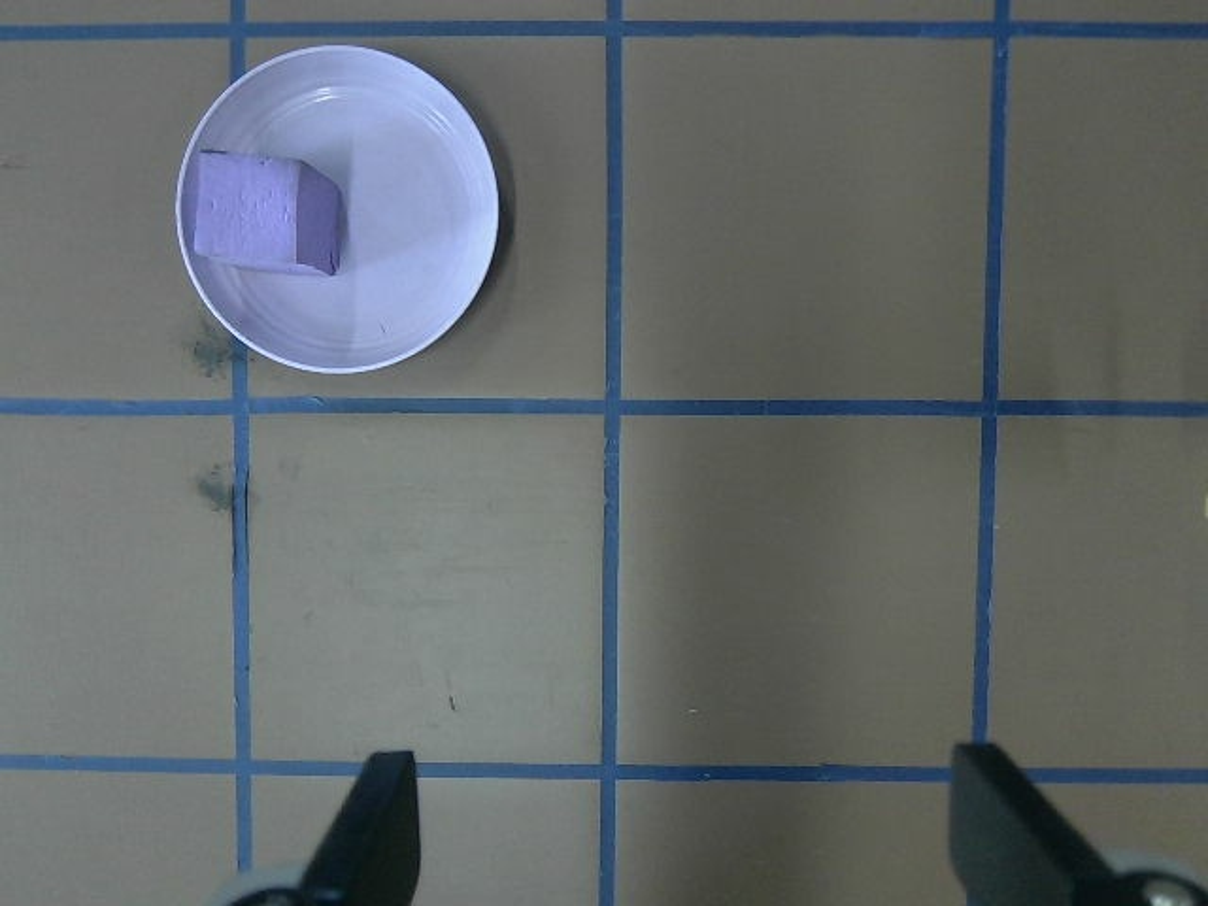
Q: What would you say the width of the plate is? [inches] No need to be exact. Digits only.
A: 8
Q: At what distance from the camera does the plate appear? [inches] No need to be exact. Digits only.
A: 22
